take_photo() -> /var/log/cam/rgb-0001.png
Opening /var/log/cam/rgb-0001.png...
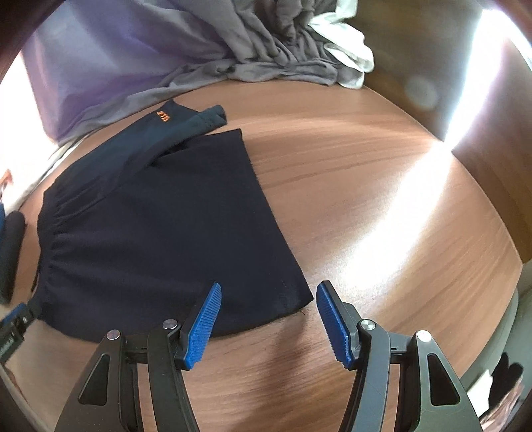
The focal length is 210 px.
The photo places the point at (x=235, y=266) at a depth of 0.16 meters.
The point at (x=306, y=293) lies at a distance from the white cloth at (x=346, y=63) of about 0.43 meters.
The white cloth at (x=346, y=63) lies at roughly 0.29 meters from the camera.
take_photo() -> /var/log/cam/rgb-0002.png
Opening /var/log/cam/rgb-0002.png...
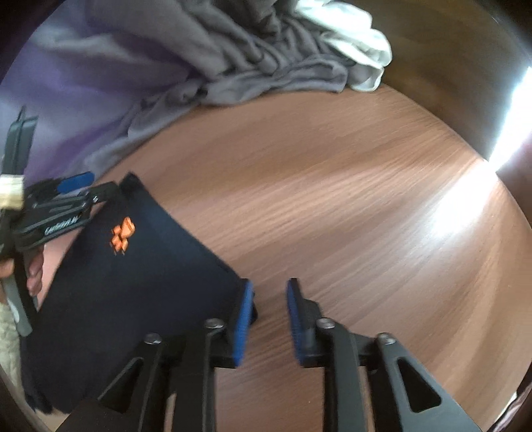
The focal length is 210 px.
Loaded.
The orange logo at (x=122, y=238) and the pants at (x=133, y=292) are 0.07 meters apart.
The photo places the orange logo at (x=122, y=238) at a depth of 0.18 meters.
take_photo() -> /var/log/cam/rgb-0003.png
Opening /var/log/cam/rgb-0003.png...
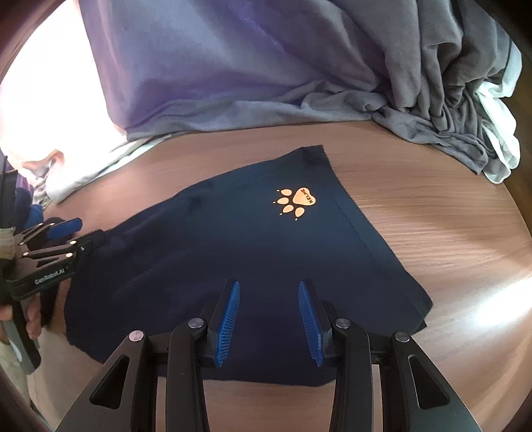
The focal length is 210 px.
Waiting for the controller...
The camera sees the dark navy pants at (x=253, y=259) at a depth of 0.18 meters.
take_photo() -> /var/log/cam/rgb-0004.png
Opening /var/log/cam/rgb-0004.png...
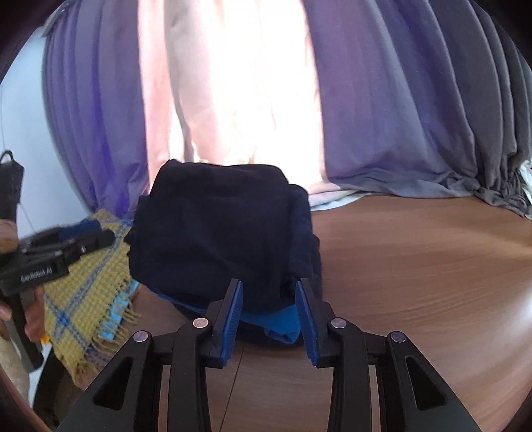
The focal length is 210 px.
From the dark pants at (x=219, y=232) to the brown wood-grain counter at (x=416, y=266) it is 0.32 meters.
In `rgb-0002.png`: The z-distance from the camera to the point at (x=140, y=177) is 0.23 meters.
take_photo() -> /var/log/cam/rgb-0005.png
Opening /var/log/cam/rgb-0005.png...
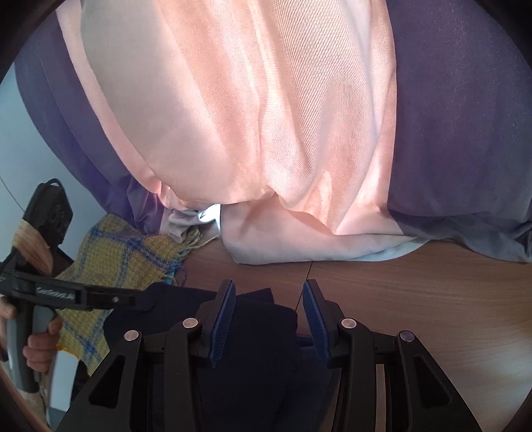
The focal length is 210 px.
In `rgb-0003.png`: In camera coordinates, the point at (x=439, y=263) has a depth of 0.15 meters.
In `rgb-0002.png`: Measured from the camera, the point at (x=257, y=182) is 0.19 meters away.
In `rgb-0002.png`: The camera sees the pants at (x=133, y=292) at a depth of 0.15 meters.
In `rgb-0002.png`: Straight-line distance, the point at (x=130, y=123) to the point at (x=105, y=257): 0.24 meters.
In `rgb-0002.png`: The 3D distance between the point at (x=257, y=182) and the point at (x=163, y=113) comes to 0.23 meters.
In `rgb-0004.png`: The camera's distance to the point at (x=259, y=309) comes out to 0.18 meters.
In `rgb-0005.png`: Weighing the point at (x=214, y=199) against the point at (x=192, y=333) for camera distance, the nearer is the point at (x=192, y=333).
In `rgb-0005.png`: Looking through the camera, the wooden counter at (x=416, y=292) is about 0.24 meters away.
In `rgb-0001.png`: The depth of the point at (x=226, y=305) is 0.14 meters.
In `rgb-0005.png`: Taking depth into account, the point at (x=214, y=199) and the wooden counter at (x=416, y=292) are 0.34 meters apart.
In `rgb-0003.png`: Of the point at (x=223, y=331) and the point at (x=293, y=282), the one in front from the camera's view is the point at (x=223, y=331).
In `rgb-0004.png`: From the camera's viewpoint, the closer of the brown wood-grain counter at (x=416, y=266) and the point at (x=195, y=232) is the point at (x=195, y=232).
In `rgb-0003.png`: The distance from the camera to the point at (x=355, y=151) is 0.25 meters.
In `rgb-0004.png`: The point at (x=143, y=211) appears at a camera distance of 0.22 meters.
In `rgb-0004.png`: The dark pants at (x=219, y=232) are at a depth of 0.19 meters.
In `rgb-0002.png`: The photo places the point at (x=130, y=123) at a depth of 0.26 meters.
